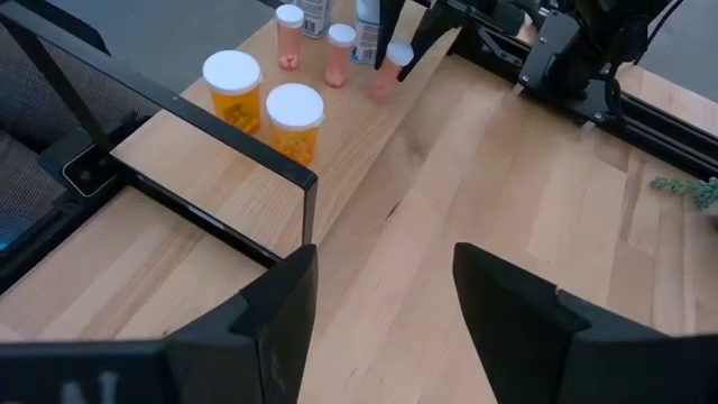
TCP delta to the white-capped orange bottle at (x=342, y=34)	left: 27 mm / up: 82 mm / forward: 285 mm
